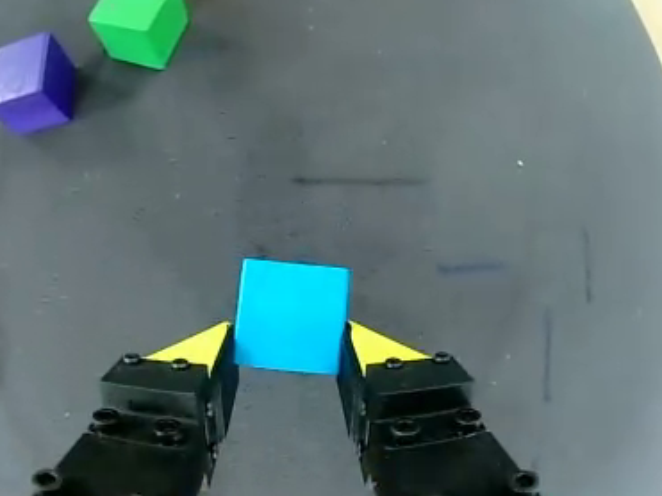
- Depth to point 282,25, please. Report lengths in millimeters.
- 149 mm
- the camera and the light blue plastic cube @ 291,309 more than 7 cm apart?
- yes
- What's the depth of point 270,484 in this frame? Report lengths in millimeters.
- 129 mm
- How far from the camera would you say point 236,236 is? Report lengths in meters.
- 0.137 m
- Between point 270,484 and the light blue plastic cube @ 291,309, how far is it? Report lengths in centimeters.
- 8.4 cm
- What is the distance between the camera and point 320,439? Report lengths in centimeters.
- 13.5 cm
